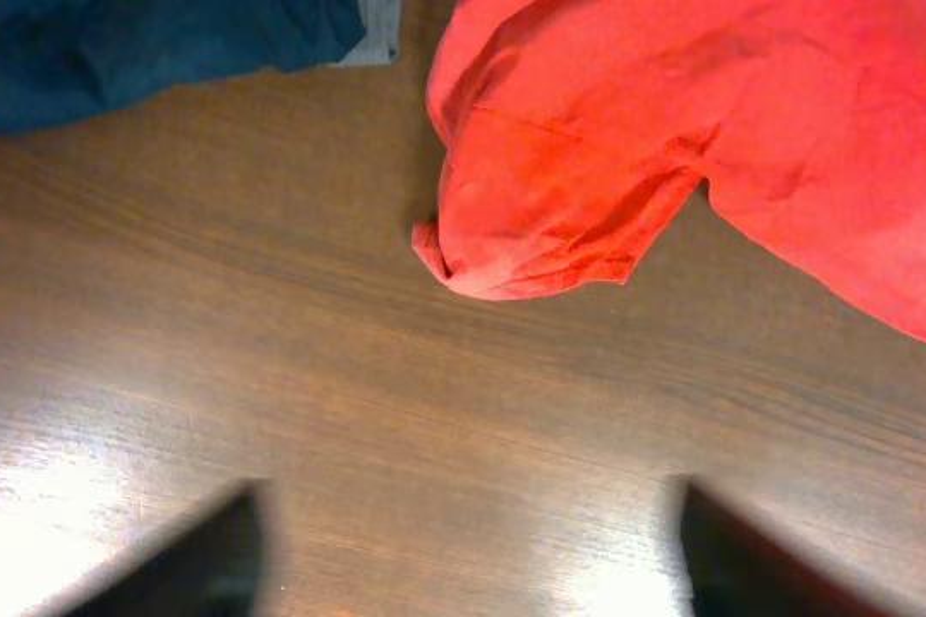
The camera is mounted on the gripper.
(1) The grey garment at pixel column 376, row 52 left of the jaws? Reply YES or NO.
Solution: YES.
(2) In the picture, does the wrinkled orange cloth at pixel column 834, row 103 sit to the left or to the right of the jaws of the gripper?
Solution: Right.
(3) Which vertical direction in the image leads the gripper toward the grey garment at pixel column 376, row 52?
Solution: Up.
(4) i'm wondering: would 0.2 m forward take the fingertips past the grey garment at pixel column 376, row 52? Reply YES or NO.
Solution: NO.
